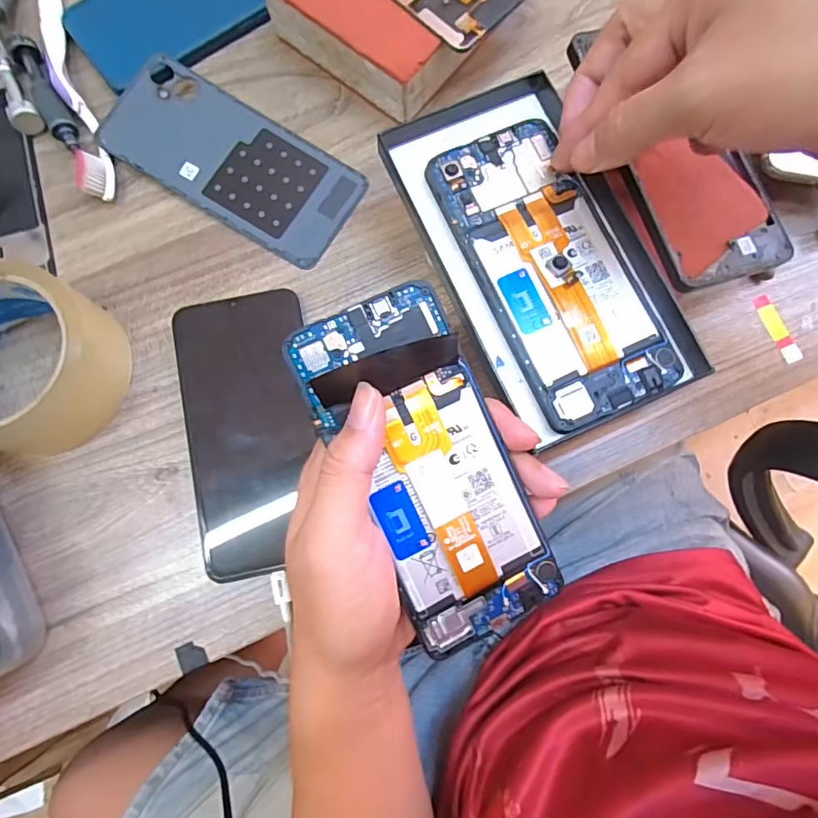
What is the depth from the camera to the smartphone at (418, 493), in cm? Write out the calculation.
Opposite edges: (351, 307), (499, 634)
Physical span across the view: about 15.9 cm
Span in pixels = sqrt((499 - 351)^2 + (634 - 307)^2) = 359 px
Focal length: about 500 px
Depth = focal length * physical span / span in pixels = 500 * 15.9 / 359 = 22.1 cm
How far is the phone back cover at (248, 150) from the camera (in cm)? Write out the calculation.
Opposite edges: (119, 96), (341, 230)
Physical span across the view: about 16.5 cm
Span in pixels = sqrt((341 - 119)^2 + (230 - 96)^2) = 259 px
Depth = focal length * physical span / span in pixels = 500 * 16.5 / 259 = 31.9 cm
